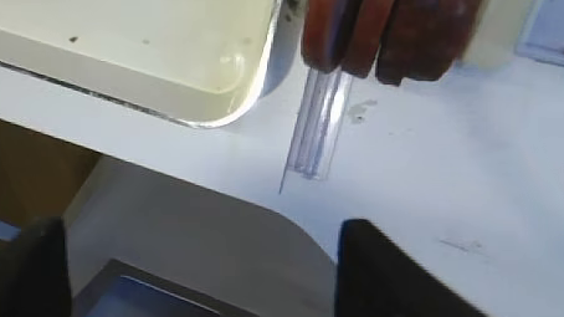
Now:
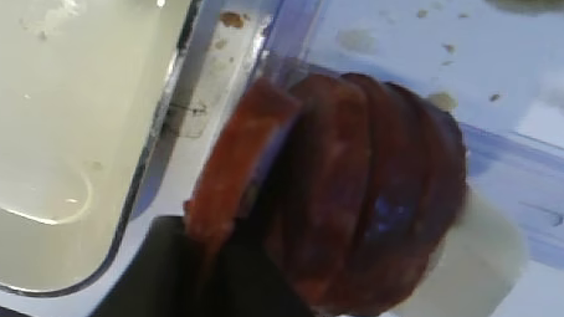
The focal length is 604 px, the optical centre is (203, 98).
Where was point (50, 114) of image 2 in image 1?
[215, 3]
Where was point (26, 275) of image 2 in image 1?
[198, 116]
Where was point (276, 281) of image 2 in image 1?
on the gripper
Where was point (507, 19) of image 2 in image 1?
out of view
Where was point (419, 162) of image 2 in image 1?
out of view
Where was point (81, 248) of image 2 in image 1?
[237, 101]
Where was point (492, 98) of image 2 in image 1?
out of view
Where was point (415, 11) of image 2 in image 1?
out of view
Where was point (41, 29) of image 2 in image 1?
out of view
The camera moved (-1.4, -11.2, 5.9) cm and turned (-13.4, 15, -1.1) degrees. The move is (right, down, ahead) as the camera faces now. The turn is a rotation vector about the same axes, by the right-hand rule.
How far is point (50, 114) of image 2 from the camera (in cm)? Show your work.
Match in image 1: (215, 3)
Lens distortion: small
Without the rotation = (215, 3) rotated by (13.4, -15, 1.1) degrees = (52, -158)
Disparity in y = -158 - 114 = -272 px
Pixels from centre = -158 - 98 = -256 px
Depth = (focal length * move down - pixels from centre * move ahead) / disparity = (604 * (-11.2) - (-256) * 5.9) / (-272) = (-6764.8 - (-1510.4)) / (-272) = -5254.4 / (-272) = 19.3 cm
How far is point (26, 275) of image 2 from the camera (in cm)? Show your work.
Match in image 1: (198, 116)
Lens distortion: small
Without the rotation = (198, 116) rotated by (13.4, -15, 1.1) degrees = (34, -32)
Disparity in y = -32 - 275 = -307 px
Pixels from centre = -32 - 98 = -130 px
Depth = (focal length * move down - pixels from centre * move ahead) / disparity = (604 * (-11.2) - (-130) * 5.9) / (-307) = (-6764.8 - (-767)) / (-307) = -5997.8 / (-307) = 19.5 cm
